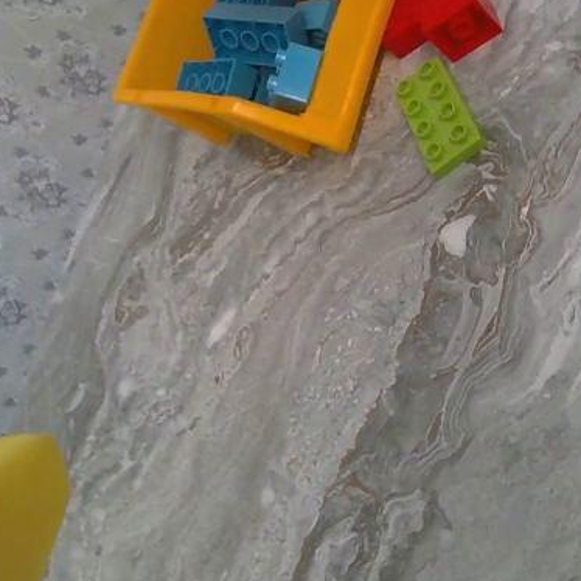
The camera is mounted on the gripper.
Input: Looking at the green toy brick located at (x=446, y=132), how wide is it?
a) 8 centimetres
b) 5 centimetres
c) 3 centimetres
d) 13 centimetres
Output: c)
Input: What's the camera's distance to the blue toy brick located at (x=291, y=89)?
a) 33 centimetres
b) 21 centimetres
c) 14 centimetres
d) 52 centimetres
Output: a)
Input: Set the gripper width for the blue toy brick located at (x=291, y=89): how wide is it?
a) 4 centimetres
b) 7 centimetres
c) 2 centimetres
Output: c)
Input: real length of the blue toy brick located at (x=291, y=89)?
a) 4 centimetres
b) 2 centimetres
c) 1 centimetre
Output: a)
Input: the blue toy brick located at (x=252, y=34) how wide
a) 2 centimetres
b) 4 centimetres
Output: b)
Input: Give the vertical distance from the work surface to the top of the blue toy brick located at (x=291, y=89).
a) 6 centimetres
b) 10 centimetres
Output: a)
